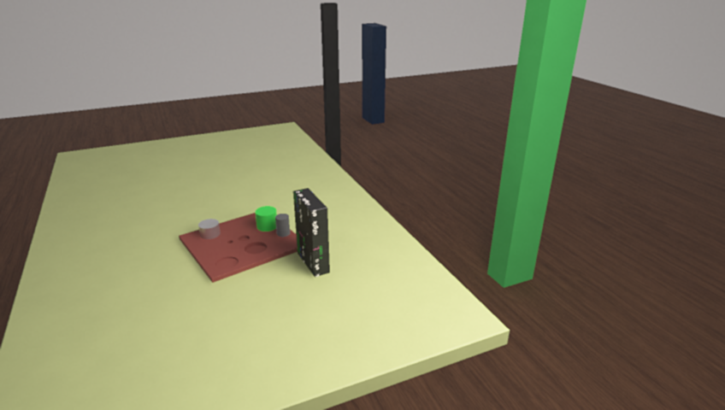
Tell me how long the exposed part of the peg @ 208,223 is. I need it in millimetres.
23 mm
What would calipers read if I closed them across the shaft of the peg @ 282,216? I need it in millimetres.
25 mm
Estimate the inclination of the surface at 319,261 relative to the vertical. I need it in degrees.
0°
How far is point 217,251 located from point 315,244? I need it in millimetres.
202 mm
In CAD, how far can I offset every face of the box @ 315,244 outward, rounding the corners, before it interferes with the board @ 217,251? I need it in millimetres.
5 mm
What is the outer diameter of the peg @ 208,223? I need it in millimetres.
37 mm
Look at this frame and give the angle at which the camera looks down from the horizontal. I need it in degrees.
27°
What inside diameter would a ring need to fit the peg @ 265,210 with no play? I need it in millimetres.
40 mm
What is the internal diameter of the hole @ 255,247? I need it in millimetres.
41 mm
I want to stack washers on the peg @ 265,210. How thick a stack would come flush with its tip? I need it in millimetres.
35 mm
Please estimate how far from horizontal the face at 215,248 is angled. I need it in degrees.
0°
